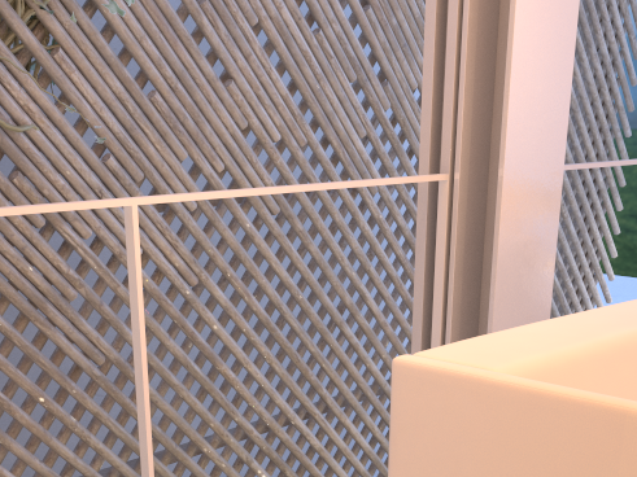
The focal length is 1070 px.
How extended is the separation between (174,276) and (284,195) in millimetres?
661

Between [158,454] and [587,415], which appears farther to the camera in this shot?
[158,454]

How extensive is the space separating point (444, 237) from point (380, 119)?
236 centimetres

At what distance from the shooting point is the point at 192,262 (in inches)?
132

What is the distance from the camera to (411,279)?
4.27m

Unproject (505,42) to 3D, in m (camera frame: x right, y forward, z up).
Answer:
(0.27, 1.70, 0.26)

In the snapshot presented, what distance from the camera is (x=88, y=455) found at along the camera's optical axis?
15.4ft

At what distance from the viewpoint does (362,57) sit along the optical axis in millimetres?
3910

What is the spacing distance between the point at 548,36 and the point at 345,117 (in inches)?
87.1

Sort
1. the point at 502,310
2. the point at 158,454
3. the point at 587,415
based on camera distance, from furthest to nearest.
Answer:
the point at 158,454
the point at 502,310
the point at 587,415

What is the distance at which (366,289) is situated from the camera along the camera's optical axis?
13.2 feet

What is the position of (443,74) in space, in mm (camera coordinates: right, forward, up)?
(181, 1721, 224)

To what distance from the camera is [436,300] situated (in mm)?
1720

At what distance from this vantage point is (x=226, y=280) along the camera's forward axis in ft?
11.6

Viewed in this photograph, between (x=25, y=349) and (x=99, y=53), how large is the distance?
794 mm

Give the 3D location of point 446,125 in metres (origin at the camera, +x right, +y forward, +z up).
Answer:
(0.19, 1.69, 0.15)

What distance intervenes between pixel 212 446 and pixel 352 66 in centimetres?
134

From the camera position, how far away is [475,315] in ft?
5.73

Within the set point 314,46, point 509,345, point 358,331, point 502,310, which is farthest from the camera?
point 358,331

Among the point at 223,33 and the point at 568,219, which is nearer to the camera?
the point at 223,33

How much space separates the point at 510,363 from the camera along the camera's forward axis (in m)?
1.08

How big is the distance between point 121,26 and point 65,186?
44 cm
